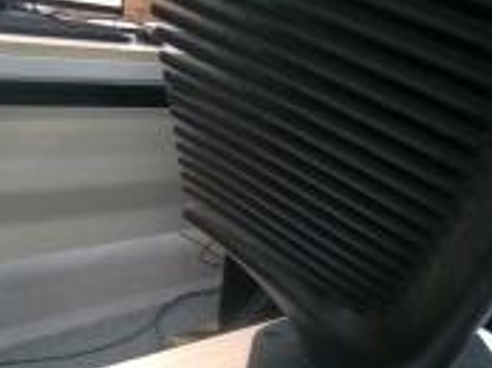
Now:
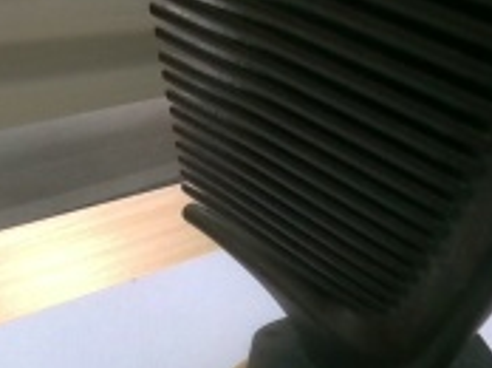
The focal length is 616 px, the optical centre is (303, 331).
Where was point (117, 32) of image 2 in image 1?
[84, 188]
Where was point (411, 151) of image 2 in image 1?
on the gripper
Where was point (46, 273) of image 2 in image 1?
out of view
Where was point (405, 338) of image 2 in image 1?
on the gripper
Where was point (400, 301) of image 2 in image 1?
on the gripper
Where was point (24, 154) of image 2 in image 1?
out of view
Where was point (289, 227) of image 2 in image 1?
on the gripper
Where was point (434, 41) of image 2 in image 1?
on the gripper
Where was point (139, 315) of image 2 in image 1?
out of view
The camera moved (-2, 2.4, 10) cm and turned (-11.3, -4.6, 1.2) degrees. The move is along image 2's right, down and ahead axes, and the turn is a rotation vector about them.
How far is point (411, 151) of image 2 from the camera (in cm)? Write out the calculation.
Match in image 1: it moves with the camera, so can't triangulate
Depth by eye ≈ 6.4 cm
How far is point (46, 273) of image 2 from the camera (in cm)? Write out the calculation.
Match in image 1: out of view, so can't triangulate
Depth by eye ≈ 31.6 cm
